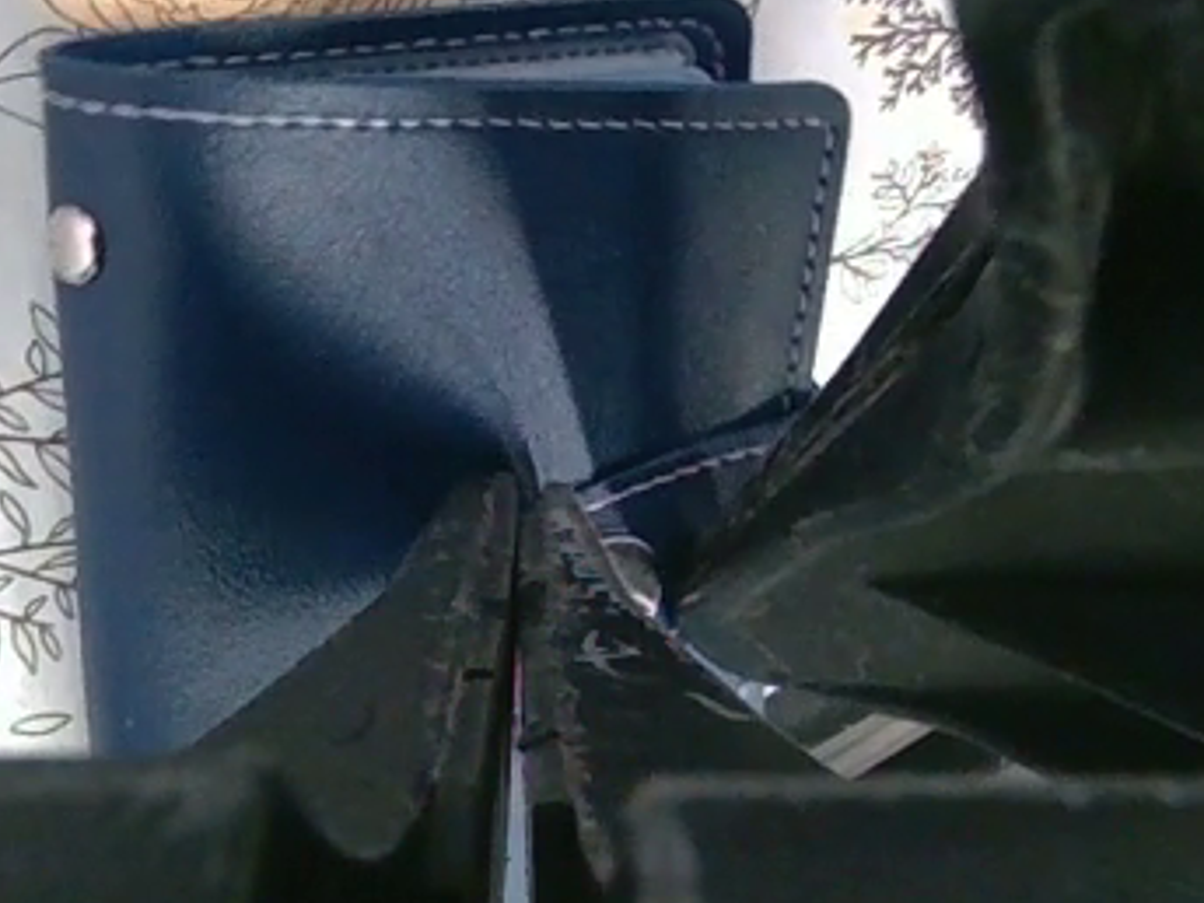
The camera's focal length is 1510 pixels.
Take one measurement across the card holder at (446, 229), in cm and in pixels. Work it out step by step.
True span ~ 7.8 cm
Edge pixels: (67, 397), (814, 340)
Span in the image = sqrt((814 - 67)**2 + (397 - 340)**2) = 749 px
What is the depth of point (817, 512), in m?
0.122
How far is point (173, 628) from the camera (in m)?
0.139
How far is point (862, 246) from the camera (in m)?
0.177
